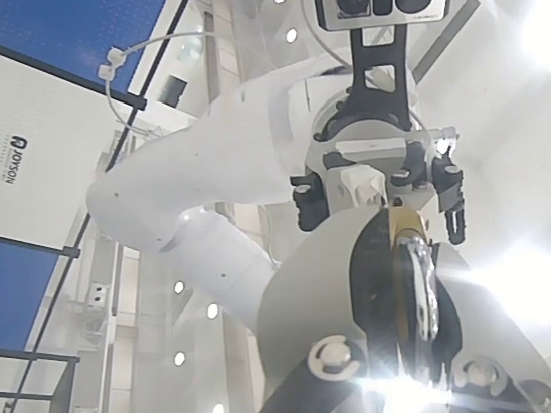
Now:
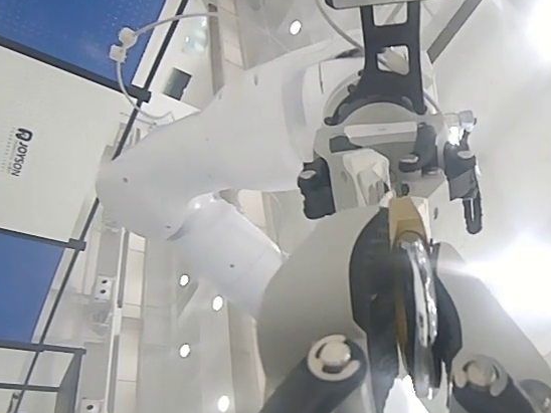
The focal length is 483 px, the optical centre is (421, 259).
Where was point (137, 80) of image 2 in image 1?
[132, 89]
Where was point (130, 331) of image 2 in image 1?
[124, 339]
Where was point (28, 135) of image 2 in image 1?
[23, 142]
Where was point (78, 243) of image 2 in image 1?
[73, 251]
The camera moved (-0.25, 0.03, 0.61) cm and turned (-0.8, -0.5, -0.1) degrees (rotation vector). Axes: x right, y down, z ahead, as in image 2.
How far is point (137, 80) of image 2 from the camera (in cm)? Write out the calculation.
In image 1: (132, 89)
Lens distortion: too large to triangulate
Depth ~ 298.1 cm
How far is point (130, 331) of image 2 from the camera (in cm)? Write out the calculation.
In image 1: (124, 339)
Lens distortion: too large to triangulate
Depth ~ 591.3 cm
